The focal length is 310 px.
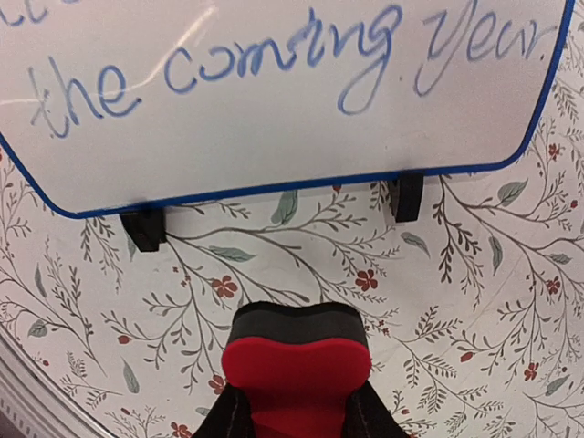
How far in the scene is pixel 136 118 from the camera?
118 millimetres

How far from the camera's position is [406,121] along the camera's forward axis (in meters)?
0.14

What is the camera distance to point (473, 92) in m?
0.13

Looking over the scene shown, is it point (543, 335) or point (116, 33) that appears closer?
point (116, 33)

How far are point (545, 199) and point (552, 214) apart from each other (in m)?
0.01

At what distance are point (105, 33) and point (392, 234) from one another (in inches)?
7.13

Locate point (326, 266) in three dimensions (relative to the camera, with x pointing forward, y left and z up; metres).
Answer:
(0.186, -0.020, -0.030)

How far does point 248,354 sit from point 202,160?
9.8cm

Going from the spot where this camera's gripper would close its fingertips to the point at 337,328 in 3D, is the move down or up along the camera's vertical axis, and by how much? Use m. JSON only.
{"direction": "up", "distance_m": 0.024}

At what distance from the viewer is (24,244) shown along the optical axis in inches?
7.46

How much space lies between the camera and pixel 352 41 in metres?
0.11

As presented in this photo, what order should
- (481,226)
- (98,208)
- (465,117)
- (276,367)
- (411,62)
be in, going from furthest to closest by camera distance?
(481,226) → (98,208) → (465,117) → (411,62) → (276,367)

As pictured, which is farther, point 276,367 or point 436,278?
point 436,278

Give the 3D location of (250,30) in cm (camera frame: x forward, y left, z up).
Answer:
(9.8, 1.6, 6.8)

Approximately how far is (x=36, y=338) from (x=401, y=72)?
32.5 cm

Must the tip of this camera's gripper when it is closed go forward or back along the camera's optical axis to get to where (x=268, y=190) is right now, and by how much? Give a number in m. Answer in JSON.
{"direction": "forward", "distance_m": 0.069}

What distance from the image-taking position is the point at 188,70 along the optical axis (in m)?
0.11

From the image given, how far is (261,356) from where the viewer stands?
70 mm

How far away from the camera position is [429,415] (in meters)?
0.19

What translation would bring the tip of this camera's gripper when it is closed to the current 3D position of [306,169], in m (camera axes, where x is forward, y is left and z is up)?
(0.060, -0.005, 0.076)

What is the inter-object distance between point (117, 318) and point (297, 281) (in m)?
0.13

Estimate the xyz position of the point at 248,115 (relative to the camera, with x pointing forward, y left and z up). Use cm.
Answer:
(12.5, 1.9, 4.3)

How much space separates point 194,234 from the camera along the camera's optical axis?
0.19 meters

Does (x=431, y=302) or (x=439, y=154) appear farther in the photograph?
(x=431, y=302)

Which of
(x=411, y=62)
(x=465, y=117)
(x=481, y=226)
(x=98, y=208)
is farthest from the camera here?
(x=481, y=226)

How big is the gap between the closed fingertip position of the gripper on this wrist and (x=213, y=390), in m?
0.13

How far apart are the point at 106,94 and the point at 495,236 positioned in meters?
0.24
